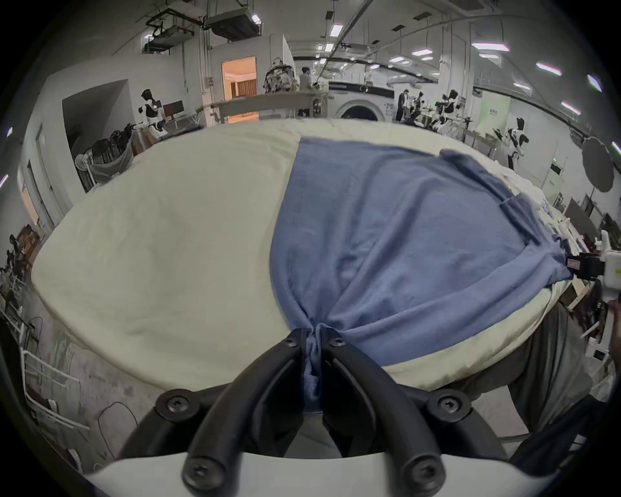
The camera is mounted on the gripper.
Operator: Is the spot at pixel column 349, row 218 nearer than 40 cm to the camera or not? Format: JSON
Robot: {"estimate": true}
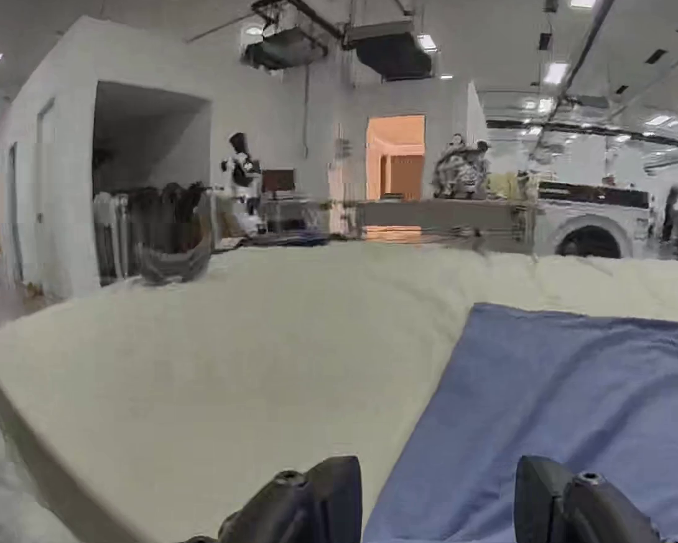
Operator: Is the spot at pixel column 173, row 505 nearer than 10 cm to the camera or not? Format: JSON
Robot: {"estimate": false}
